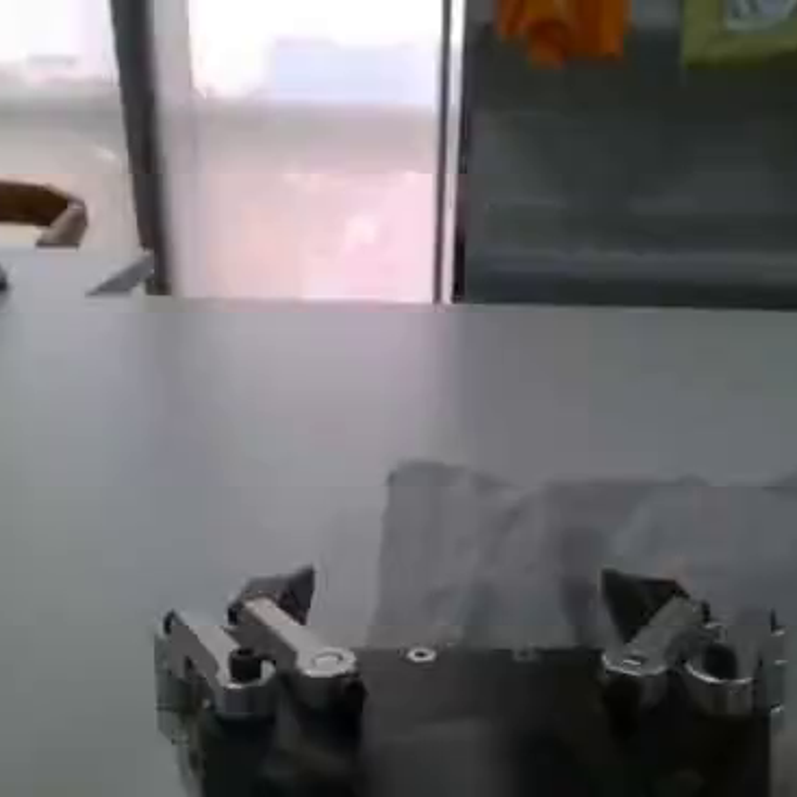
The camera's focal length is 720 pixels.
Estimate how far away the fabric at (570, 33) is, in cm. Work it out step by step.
True size ≈ 17.6 cm
Edge pixels: (498, 33), (624, 33)
Size in the image = 624 - 498 = 126 px
Depth = focal length × true size / size in the image = 720 × 17.6 / 126 = 100.6 cm
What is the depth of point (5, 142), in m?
1.671
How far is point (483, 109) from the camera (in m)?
1.399
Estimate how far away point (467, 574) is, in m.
0.270
